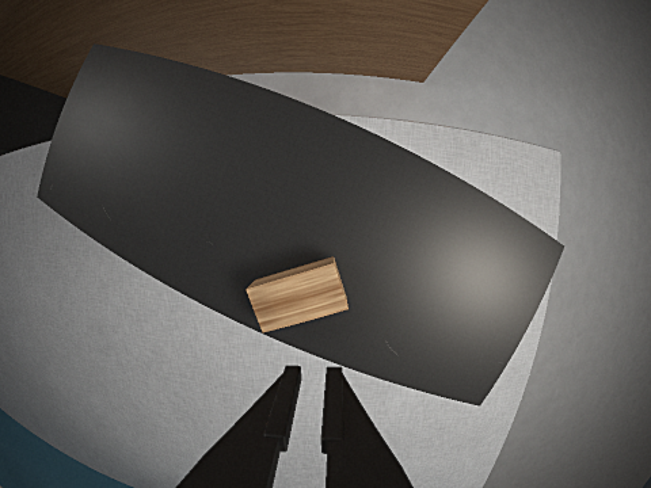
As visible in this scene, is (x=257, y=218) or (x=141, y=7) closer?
(x=257, y=218)

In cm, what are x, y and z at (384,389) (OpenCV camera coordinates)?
(6.2, 16.0, 29.1)

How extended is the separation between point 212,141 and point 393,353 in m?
0.278

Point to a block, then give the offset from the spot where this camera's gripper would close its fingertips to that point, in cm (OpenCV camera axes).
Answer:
[297, 294], offset (-1.8, -0.6, 13.9)

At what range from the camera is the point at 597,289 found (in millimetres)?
897

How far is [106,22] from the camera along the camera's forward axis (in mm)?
417

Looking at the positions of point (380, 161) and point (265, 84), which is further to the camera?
point (265, 84)

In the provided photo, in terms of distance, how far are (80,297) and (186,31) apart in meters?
0.642

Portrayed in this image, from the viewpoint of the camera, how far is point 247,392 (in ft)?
0.969

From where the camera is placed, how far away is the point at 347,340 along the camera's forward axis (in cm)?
28.2

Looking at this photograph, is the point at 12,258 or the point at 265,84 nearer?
the point at 12,258

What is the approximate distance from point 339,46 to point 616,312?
1646 millimetres

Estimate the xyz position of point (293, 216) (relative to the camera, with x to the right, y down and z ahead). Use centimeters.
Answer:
(-2.9, -2.5, 26.8)

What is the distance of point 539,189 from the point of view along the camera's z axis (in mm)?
260

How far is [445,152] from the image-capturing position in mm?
260

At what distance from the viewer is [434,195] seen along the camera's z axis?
0.263 metres

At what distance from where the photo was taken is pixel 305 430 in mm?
301

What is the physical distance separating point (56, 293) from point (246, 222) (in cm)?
31.7
